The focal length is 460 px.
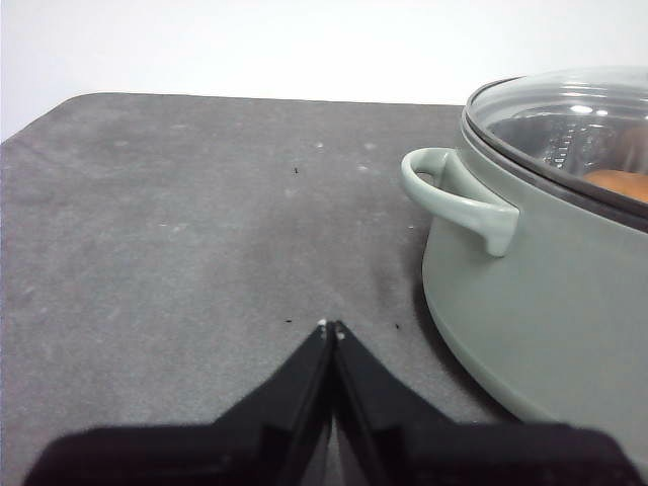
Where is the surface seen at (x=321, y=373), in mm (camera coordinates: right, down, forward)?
(-2, 29, 102)

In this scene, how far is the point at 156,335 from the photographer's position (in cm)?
29.0

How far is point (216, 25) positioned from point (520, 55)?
47.0cm

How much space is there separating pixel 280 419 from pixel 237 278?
0.268 m

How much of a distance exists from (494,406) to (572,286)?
0.323 feet

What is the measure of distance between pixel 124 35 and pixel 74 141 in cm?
22.9

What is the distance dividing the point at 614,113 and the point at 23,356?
405mm

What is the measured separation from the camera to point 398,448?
5.6 centimetres

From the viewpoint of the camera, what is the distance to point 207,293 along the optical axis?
32.5 centimetres

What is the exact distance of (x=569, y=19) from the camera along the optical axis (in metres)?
0.698

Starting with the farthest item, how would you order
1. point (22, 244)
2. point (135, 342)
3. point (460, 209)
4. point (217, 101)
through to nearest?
point (217, 101) > point (22, 244) > point (135, 342) > point (460, 209)

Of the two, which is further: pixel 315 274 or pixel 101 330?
pixel 315 274

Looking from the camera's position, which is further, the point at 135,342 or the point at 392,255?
the point at 392,255

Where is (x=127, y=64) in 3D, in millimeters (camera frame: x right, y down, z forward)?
(-313, -275, 708)

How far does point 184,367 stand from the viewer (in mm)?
269

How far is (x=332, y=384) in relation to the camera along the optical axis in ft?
0.376

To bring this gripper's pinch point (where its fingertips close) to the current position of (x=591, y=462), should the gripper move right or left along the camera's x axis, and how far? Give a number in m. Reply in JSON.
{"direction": "right", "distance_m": 0.029}

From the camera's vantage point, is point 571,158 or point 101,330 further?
point 571,158

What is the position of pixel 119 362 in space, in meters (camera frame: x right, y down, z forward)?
(-0.124, 0.070, 0.270)

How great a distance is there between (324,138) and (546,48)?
0.401 m

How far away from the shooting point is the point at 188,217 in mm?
414

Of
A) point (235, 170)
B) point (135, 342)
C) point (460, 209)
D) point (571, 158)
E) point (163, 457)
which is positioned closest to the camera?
point (163, 457)

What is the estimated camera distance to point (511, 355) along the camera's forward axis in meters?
0.223

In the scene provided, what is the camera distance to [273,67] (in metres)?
0.720

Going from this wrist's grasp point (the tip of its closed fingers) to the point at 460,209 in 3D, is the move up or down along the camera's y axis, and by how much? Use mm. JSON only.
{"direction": "up", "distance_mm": 42}

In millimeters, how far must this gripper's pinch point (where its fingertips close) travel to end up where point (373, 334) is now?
171

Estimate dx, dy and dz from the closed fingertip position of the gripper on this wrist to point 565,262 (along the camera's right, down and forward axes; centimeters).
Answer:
(9.5, -1.9, 5.6)
